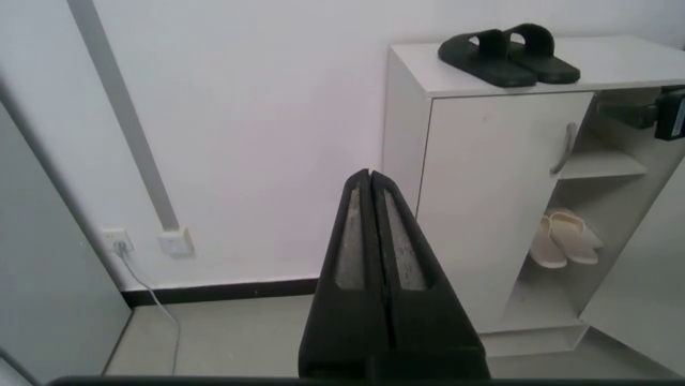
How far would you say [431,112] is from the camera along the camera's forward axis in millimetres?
416

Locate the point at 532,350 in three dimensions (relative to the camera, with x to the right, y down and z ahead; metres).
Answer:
(0.461, 0.363, 0.826)

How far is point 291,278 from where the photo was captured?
2.938 feet

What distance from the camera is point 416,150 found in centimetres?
46.5

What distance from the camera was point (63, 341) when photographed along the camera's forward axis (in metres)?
0.667

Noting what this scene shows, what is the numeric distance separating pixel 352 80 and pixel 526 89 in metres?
0.302

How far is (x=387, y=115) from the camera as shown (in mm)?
633

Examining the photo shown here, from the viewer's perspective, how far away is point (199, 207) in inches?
29.47

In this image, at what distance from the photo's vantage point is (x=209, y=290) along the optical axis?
0.886 metres

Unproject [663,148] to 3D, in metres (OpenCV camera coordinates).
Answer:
(0.502, -0.076, 0.534)

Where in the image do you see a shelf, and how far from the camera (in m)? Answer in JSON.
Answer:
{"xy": [605, 166], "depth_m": 0.594}

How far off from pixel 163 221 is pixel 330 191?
1.198 feet

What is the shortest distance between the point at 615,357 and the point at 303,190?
83.5 cm

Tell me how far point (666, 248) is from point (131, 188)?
0.980m

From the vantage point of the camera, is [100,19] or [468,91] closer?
[468,91]

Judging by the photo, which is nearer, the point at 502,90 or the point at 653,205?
the point at 502,90

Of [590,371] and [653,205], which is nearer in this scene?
[653,205]

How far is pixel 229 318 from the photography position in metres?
0.877
